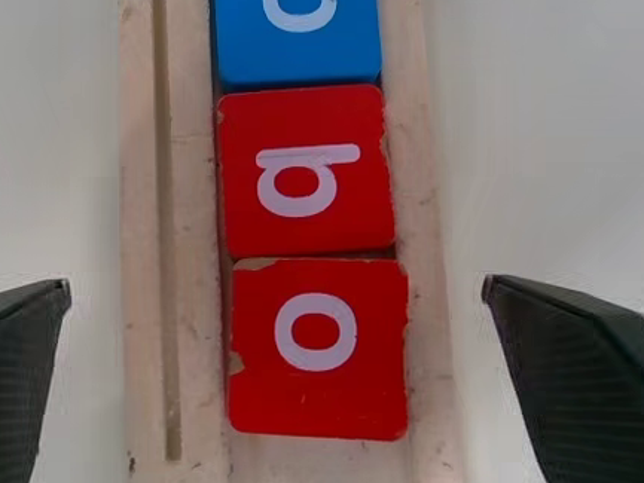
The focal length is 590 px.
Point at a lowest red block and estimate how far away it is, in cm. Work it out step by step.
Location: (317, 323)
Endpoints: (316, 436), (321, 259)
Size in pixels = √((321 − 316)² + (436 − 259)²) = 177 px
Physical size ≈ 3.0 cm
Distance from the camera = focal length × physical size / size in pixels = 590 × 3.0 / 177 = 10.0 cm
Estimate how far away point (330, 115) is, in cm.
10.6
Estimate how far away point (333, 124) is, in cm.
10.6
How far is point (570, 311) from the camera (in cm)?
7.7
